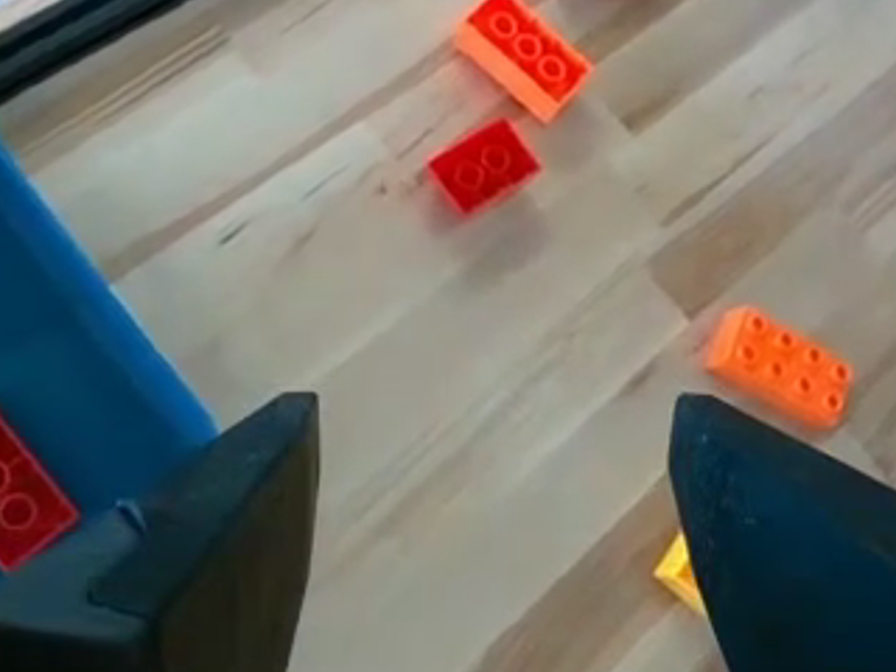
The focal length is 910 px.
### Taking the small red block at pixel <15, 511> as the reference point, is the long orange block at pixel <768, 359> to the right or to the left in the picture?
Right

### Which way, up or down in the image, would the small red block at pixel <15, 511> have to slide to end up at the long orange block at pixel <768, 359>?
Up

